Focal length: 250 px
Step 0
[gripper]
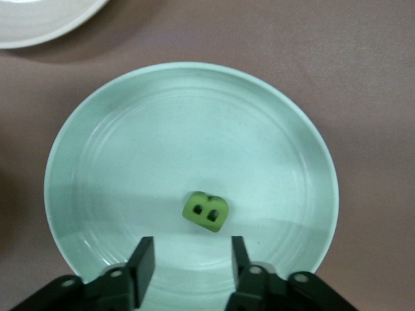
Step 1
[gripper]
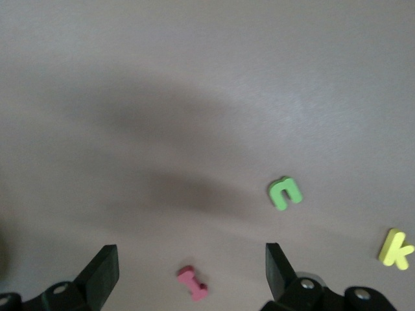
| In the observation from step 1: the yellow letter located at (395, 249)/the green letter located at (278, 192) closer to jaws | green letter |
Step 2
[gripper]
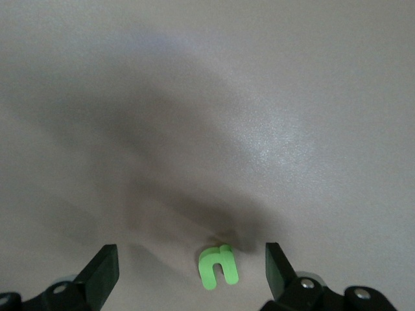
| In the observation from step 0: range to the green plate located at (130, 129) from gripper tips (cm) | 9.1 |
